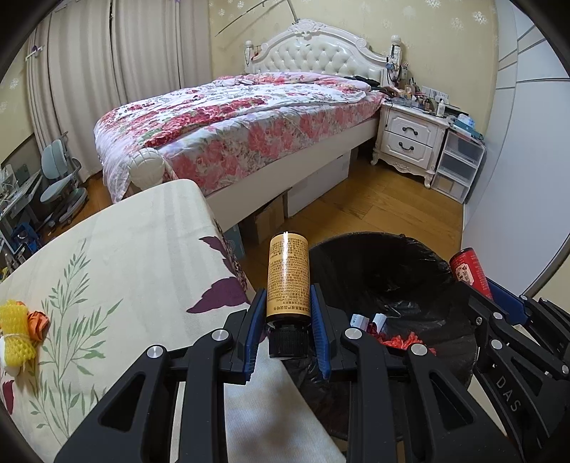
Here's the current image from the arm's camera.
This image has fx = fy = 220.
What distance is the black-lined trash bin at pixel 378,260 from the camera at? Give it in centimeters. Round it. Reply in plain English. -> Measured from the camera, the black-lined trash bin at pixel 378,260 is 32 centimeters away.
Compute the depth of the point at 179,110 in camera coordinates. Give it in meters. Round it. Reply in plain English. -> Looking through the camera, the point at 179,110 is about 0.66 meters away.
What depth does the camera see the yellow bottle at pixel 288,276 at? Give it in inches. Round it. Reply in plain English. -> The estimated depth of the yellow bottle at pixel 288,276 from the camera is 4 inches.
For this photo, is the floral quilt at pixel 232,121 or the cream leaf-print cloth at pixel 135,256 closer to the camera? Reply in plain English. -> From the camera's viewpoint, the closer of the floral quilt at pixel 232,121 and the cream leaf-print cloth at pixel 135,256 is the cream leaf-print cloth.
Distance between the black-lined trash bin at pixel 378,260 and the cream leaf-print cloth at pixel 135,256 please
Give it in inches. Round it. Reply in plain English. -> The actual distance between the black-lined trash bin at pixel 378,260 and the cream leaf-print cloth at pixel 135,256 is close to 13 inches.
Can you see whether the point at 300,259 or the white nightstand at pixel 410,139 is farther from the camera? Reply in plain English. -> From the camera's viewpoint, the farther of the point at 300,259 and the white nightstand at pixel 410,139 is the white nightstand at pixel 410,139.
